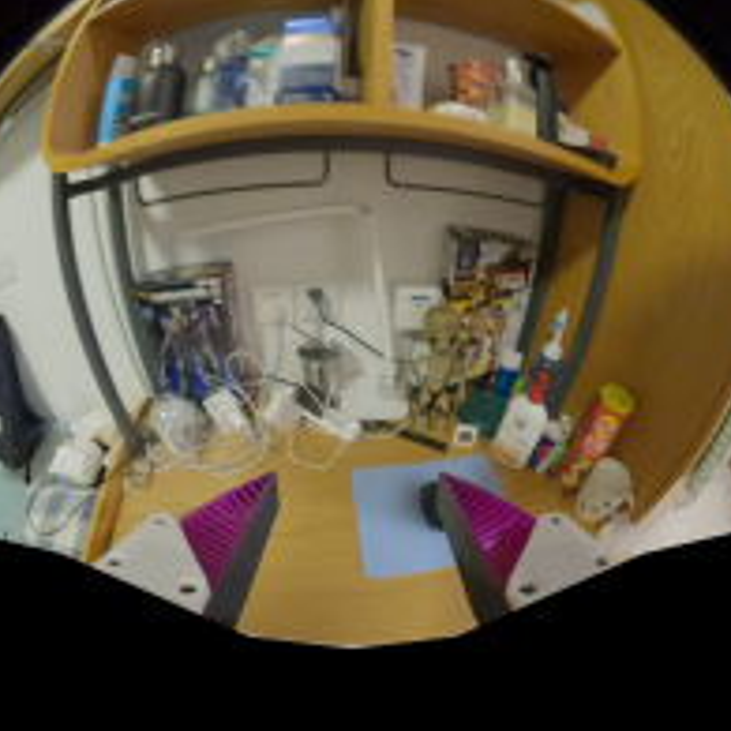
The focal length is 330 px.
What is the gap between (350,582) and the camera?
39.3cm

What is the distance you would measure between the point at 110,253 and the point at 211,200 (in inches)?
10.10

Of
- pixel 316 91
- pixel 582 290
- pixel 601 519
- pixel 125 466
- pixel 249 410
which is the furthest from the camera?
pixel 249 410

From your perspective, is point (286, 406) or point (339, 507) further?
point (286, 406)

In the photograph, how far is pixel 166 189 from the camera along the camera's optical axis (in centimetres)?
46.3

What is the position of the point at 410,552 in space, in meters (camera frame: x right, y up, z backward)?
(0.070, -0.285, -0.436)

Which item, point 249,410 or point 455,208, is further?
point 249,410

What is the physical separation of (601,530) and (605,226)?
21.05 inches

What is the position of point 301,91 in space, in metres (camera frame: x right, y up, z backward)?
(-0.061, 0.275, -0.238)

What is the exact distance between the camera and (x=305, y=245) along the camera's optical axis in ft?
1.912

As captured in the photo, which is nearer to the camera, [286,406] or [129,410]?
[286,406]

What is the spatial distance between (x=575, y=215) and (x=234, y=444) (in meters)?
0.843

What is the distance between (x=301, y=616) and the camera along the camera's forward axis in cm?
34.1

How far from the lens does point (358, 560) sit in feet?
1.394

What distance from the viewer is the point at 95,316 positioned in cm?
56.2

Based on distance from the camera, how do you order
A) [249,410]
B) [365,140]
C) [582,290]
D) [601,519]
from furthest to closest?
[249,410], [582,290], [601,519], [365,140]

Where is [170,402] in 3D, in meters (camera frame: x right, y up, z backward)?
(-0.363, -0.074, -0.535)

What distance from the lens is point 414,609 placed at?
14.05 inches

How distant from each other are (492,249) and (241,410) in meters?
0.609

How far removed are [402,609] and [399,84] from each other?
66.1 centimetres

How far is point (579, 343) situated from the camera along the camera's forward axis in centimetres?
54.8

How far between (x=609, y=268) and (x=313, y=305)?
0.590 metres

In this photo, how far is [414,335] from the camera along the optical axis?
70.5cm
